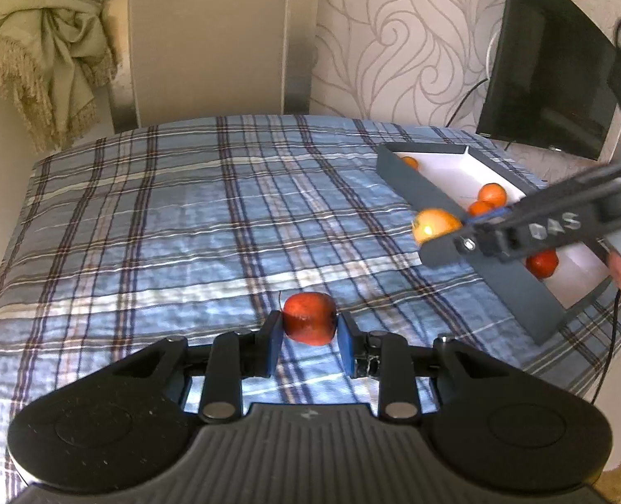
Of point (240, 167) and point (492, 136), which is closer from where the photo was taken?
point (240, 167)

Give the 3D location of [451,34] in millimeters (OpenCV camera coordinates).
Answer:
(350, -538, 562)

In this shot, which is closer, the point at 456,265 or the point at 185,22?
the point at 456,265

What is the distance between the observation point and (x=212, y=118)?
42.7cm

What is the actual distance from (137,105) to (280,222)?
1.399ft

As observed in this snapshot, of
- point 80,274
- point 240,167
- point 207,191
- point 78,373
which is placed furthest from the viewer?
point 240,167

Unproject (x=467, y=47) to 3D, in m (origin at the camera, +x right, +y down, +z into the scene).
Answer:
(0.411, -0.532, 0.592)

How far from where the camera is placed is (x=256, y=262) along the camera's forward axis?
0.255 meters

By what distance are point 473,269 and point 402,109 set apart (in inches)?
22.24

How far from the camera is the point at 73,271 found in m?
0.224

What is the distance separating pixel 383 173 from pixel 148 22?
1.599ft

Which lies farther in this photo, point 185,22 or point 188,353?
point 185,22

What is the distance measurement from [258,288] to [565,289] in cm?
30.8

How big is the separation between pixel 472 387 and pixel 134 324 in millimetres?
213

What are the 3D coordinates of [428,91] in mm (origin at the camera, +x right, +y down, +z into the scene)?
(300, -405, 664)

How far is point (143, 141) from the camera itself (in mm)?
387

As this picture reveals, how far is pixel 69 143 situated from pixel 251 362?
0.523 m

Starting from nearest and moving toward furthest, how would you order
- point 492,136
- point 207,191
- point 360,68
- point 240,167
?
1. point 207,191
2. point 240,167
3. point 360,68
4. point 492,136

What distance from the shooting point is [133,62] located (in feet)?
1.359

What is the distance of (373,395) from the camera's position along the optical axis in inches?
6.43

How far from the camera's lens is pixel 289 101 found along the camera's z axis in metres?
0.550

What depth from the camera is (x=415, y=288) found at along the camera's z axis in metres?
0.243

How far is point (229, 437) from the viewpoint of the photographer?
0.169 ft
